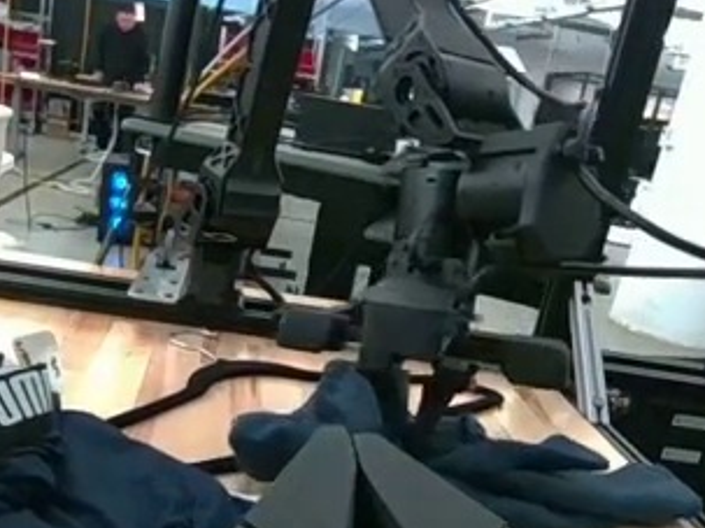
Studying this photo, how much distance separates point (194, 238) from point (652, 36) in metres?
0.47

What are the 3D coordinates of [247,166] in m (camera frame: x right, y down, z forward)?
(-0.099, -0.090, 0.708)

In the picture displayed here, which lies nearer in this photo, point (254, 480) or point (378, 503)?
point (378, 503)

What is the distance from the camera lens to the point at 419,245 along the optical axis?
1.529 feet

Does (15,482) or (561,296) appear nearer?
(15,482)

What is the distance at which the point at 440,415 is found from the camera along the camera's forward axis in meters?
0.51

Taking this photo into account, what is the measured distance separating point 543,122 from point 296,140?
39.99 inches

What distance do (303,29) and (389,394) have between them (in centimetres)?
33.1

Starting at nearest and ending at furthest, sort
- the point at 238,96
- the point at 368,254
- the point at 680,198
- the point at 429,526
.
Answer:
the point at 429,526 → the point at 238,96 → the point at 368,254 → the point at 680,198

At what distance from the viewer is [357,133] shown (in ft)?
4.75

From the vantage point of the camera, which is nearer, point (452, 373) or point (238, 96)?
point (452, 373)

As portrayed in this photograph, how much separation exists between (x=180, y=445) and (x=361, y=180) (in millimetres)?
823

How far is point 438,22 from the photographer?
0.49m

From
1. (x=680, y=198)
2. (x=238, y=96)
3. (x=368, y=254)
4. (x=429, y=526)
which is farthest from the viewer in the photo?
(x=680, y=198)

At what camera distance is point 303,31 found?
654 mm

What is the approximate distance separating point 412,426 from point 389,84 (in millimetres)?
225

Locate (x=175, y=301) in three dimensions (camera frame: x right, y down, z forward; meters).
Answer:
(-0.179, 0.038, 0.747)

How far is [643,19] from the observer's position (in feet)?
2.41

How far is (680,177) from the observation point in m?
3.58

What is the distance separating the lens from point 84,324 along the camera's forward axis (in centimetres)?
68.8

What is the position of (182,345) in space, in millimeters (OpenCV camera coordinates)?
(-159, 76, 688)

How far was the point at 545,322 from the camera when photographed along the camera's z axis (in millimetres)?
845

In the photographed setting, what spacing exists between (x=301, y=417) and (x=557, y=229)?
0.19 metres
